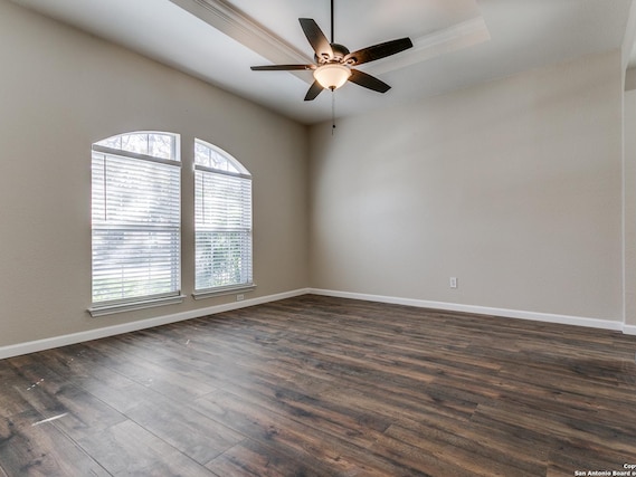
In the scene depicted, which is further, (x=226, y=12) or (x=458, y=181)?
(x=458, y=181)

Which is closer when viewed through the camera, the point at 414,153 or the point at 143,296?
the point at 143,296

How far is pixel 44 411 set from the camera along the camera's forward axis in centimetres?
192

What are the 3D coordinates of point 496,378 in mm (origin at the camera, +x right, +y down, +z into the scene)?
(1255, 981, 2383)

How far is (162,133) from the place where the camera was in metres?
3.86

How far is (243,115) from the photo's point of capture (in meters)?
4.79

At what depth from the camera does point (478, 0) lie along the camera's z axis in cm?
287

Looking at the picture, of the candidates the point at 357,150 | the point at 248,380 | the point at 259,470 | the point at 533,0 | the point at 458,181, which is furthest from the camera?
the point at 357,150

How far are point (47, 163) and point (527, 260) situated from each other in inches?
201

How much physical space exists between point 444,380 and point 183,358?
6.73 feet

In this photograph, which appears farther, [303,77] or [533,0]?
[303,77]

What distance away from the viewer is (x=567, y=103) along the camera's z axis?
3.80m

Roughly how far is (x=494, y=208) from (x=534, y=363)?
2156mm

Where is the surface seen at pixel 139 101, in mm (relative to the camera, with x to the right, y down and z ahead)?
(-1948, -1497, 3635)

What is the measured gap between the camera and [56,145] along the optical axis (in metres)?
3.05

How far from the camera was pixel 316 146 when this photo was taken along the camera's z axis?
591 centimetres

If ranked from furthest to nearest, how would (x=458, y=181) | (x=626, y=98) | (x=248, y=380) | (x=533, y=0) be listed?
(x=458, y=181) > (x=626, y=98) > (x=533, y=0) > (x=248, y=380)

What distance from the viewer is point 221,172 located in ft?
14.8

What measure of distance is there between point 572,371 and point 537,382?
16.8 inches

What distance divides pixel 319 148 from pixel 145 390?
4.64 m

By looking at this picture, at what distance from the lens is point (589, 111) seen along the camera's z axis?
12.1 feet

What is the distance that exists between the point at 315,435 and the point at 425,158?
4.02m

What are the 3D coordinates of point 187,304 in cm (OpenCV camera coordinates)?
(-162, 81, 413)
